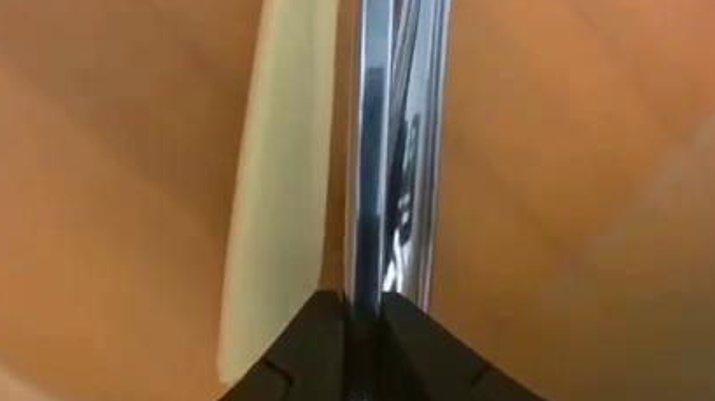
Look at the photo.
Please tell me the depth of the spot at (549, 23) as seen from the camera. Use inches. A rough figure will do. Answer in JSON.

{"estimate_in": 5}

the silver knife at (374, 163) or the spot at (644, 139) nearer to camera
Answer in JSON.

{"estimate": "silver knife at (374, 163)"}

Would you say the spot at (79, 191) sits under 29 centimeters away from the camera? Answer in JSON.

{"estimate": true}

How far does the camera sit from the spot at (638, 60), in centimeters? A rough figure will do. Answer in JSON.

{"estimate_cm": 14}

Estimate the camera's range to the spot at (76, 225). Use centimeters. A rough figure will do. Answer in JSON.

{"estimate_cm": 12}

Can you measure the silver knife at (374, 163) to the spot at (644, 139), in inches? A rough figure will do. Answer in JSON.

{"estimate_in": 3}

